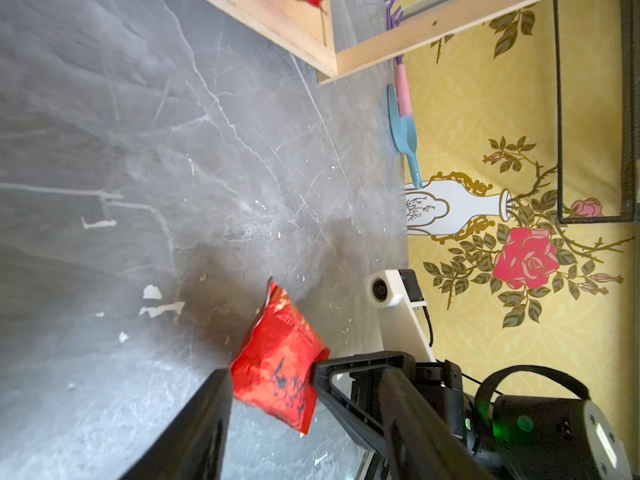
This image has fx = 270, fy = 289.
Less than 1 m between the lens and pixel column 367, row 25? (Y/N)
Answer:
Y
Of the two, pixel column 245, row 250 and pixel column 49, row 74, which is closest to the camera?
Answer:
pixel column 49, row 74
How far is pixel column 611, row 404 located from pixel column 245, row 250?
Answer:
roughly 0.800 m
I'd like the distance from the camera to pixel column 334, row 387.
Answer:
roughly 0.191 m
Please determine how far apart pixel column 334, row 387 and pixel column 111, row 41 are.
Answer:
roughly 0.225 m
